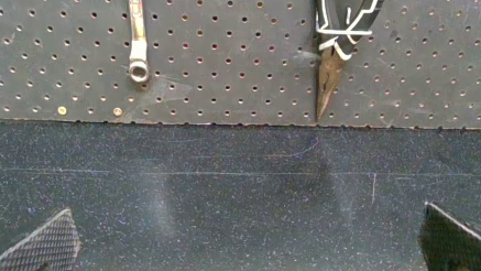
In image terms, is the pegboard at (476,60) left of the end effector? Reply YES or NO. NO
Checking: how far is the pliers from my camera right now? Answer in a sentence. Its depth is about 0.285 metres.
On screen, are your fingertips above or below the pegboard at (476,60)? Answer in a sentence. The fingertips appear below the pegboard at (476,60) in the picture.
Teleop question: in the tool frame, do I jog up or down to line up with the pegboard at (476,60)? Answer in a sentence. Shift down.
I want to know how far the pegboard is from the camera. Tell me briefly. About 0.339 metres.
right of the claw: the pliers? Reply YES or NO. YES
